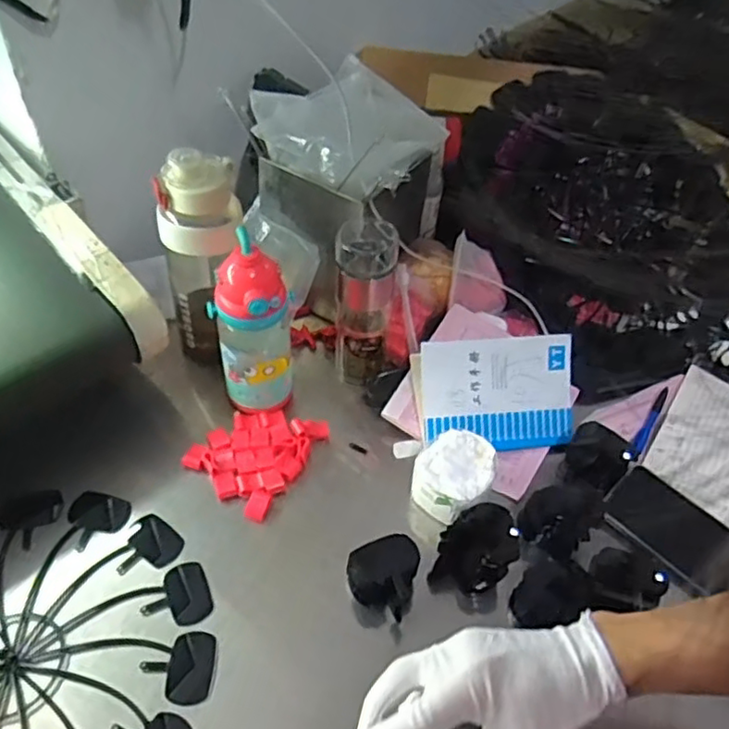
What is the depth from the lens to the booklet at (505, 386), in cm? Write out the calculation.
Edges: (419, 392), (571, 392)
Actual span parallel to the image plane ≈ 16.9 cm
Span in the image = 571 − 419 = 152 px
Focal length ≈ 640 px
Distance from the camera = focal length × actual span / span in the image = 640 × 16.9 / 152 = 71.2 cm
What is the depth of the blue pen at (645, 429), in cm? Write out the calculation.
Edges: (668, 388), (624, 460)
Actual span parallel to the image plane ≈ 9.7 cm
Span in the image = √((668 − 624)² + (460 − 388)²) = 84 px
Distance from the camera = focal length × actual span / span in the image = 640 × 9.7 / 84 = 73.9 cm
